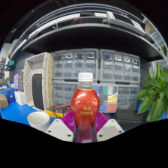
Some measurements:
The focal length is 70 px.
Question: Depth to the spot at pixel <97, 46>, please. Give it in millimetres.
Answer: 402 mm

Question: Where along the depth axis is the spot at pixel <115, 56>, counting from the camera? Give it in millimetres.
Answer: 316 mm

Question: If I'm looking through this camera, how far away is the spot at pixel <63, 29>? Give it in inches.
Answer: 8.2 in

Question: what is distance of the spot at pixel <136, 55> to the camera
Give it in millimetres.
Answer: 285 mm

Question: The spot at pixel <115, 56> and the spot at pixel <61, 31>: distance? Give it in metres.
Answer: 0.311 m

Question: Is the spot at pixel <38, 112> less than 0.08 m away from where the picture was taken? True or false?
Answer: false

